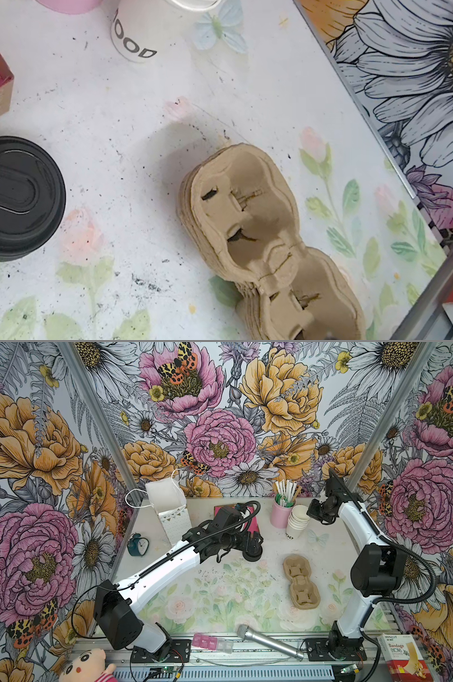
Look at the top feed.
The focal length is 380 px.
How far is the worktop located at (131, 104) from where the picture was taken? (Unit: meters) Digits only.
0.395
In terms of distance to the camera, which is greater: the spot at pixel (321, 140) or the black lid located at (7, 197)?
spot at pixel (321, 140)
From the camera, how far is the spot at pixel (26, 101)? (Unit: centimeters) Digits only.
32.7
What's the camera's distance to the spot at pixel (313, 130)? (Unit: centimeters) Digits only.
55.2
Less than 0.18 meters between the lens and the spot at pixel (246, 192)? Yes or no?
No
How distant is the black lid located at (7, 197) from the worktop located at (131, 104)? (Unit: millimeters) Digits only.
173
